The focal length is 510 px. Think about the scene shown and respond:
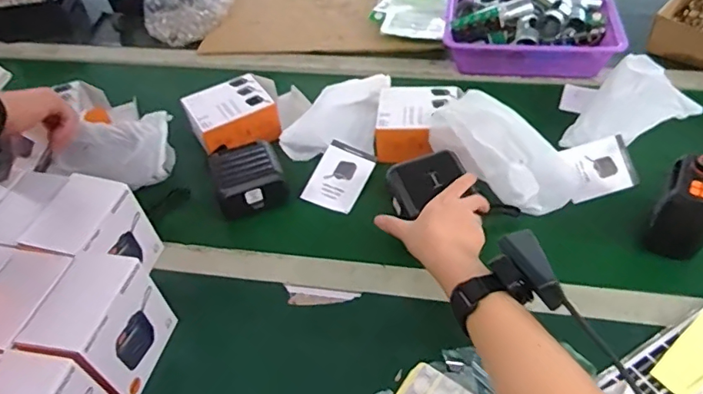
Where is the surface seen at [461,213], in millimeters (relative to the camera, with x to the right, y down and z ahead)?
(117, 18, 535)

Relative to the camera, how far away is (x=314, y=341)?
52.7 cm

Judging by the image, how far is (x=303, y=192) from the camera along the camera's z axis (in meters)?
0.69

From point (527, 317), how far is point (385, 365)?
176 millimetres

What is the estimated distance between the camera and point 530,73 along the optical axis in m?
0.82

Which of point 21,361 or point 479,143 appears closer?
point 21,361

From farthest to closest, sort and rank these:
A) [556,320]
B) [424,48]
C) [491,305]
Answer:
1. [424,48]
2. [556,320]
3. [491,305]

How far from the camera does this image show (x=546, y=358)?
1.133ft

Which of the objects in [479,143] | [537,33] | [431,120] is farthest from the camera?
[537,33]

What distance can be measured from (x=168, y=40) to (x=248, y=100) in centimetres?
37.6

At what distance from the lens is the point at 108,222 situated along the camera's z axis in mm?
539

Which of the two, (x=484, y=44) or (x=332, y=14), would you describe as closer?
(x=484, y=44)

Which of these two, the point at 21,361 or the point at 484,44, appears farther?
the point at 484,44

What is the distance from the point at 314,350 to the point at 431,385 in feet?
0.41

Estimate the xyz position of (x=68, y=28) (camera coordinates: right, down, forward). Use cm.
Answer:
(-60.2, -36.0, 111.5)

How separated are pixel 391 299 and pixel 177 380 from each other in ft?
0.77

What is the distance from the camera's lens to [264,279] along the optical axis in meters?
0.59

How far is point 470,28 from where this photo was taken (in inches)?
31.48

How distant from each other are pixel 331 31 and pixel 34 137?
0.53m

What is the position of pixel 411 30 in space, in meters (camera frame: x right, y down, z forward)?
(0.107, -0.299, 0.906)

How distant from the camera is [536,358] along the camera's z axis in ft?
1.15

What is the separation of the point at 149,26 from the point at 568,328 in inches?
37.67

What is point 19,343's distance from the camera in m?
0.44
